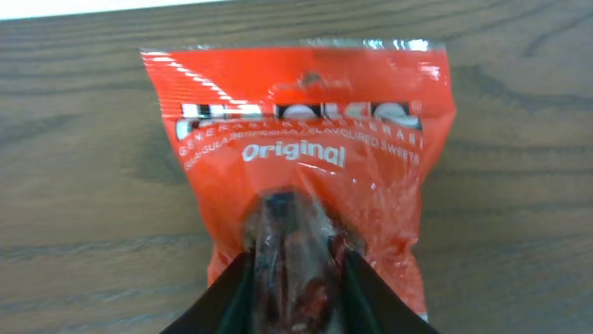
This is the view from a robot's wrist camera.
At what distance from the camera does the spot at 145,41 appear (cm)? 16.0 cm
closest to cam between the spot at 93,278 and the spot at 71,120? the spot at 93,278
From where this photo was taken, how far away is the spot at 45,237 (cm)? 12.3 cm
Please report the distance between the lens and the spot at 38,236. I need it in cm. 12.3 cm
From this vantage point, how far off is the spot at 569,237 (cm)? 13.7 cm
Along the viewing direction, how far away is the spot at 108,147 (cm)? 13.8 cm
